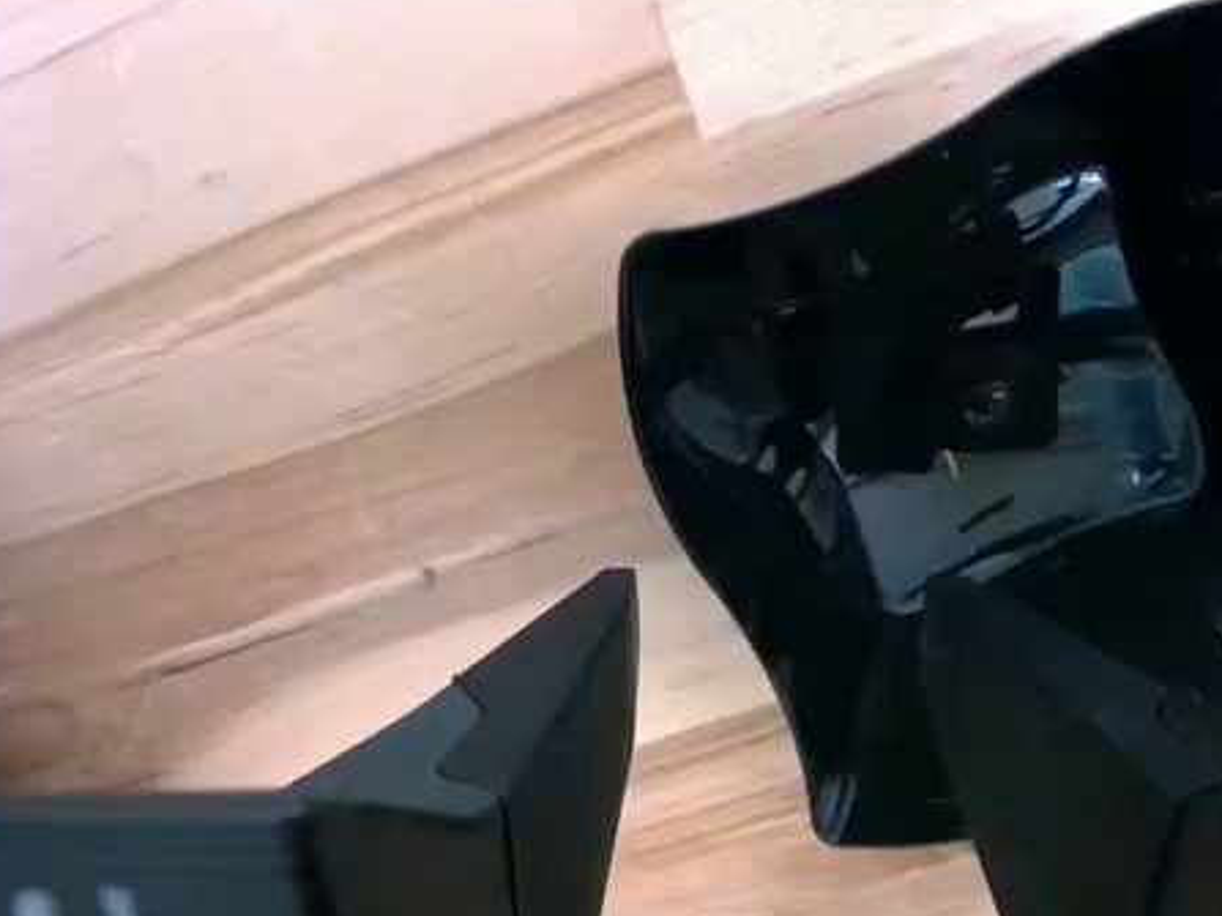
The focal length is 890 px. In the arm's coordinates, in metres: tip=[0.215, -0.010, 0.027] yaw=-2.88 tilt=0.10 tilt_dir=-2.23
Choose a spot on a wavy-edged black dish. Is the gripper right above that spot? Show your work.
Wavy-edged black dish: at (1119, 460)
Going straight down, the gripper lands at: (782, 581)
Offset right in the image ≈ 0.047 m
Offset up in the image ≈ 0.015 m
Image right, in the arm's axes = (cos(yaw), sin(yaw)) = (cos(-2.88), sin(-2.88)) = (-0.966, -0.259)
Image up, in the arm's axes = (-sin(yaw), cos(yaw)) = (0.259, -0.966)
Move = offset right × image right + offset up × image up = 0.047 × (-0.966, -0.259) + 0.015 × (0.259, -0.966) = (-0.042, -0.027) m
Target = tip + move = (0.215, -0.010) + (-0.042, -0.027) = (0.173, -0.037) m
Distance to move = √((-0.042)² + (-0.027)²) = 0.050 m
Lined up (within 0.02 m)? 0.050 ≥ 0.02, so no
